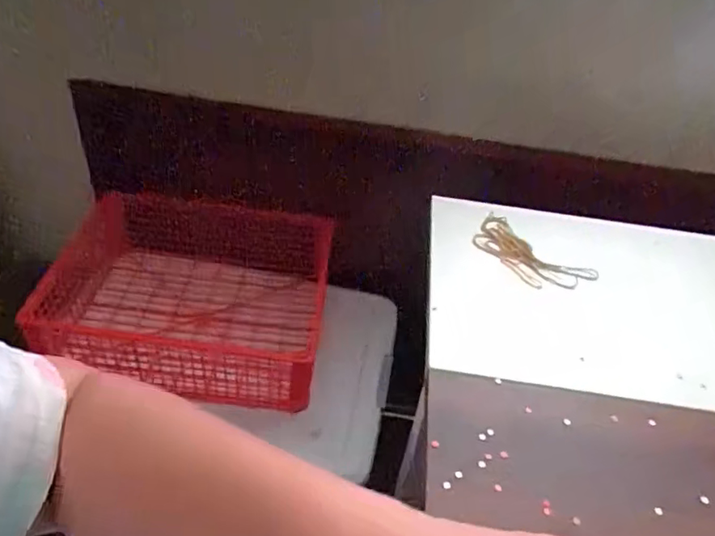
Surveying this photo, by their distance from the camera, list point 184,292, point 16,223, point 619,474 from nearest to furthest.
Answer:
point 619,474 → point 16,223 → point 184,292

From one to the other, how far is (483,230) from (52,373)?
0.512 m

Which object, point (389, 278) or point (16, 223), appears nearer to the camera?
point (16, 223)

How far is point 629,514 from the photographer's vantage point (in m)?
0.399

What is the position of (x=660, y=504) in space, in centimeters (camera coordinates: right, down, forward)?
(22.3, 17.4, 40.7)

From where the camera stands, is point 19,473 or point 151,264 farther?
point 151,264

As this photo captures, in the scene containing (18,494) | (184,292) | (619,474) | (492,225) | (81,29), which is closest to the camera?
(18,494)

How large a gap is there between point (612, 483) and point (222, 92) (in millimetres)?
423

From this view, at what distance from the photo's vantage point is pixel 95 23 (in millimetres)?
445

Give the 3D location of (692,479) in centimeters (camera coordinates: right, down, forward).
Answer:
(26.0, 16.4, 42.8)

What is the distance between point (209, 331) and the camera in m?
1.097

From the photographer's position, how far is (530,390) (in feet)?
1.574

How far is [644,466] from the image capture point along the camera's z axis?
1.410 ft

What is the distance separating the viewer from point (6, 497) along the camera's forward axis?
236mm

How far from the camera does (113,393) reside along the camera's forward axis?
0.280m

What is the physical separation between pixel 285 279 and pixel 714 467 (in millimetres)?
783

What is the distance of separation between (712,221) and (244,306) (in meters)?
0.903

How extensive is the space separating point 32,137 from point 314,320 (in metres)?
0.557

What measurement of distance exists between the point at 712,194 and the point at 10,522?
1.134 metres

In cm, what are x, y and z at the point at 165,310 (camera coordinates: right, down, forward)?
(-38.1, 8.5, 110.1)

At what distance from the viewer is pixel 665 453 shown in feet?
1.454

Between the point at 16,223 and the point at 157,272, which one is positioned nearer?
the point at 16,223

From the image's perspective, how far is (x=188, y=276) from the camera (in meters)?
1.107
